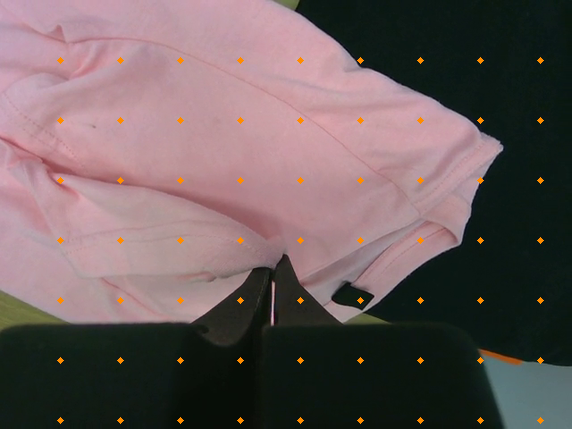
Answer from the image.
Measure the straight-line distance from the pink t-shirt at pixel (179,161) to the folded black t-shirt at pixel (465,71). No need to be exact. 7 in.
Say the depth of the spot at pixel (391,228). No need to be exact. 8 in.
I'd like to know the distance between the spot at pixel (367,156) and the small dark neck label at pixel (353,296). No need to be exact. 3 in.
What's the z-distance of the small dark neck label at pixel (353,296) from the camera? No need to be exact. 8 in.
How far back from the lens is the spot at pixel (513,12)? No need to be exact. 8 in.
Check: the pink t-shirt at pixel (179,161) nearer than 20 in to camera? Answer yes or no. Yes.
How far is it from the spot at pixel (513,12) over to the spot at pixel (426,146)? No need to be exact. 3 in.
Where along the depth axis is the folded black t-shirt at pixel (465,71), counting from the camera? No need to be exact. 8 in.
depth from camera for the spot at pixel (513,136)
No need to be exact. 8 in.
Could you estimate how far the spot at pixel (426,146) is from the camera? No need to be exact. 8 in.
